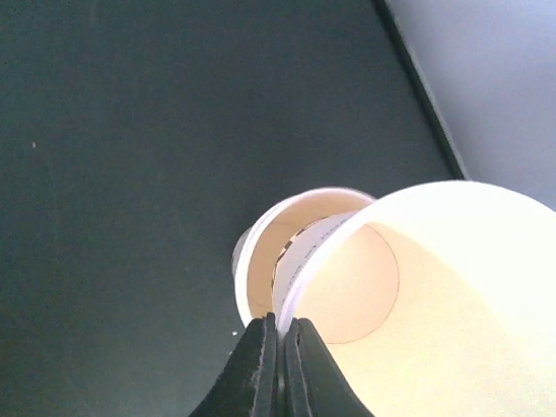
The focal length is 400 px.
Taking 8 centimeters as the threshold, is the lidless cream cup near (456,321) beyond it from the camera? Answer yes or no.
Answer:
Yes
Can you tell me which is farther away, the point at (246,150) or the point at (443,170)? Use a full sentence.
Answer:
Of the pair the point at (246,150) and the point at (443,170), the one farther out is the point at (443,170).
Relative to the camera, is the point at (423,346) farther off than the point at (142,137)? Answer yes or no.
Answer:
No
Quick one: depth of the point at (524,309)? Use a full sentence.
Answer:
The point at (524,309) lies at roughly 12.5 centimeters from the camera.
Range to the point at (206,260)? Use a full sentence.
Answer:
In camera coordinates, the point at (206,260) has a depth of 29.7 centimeters.
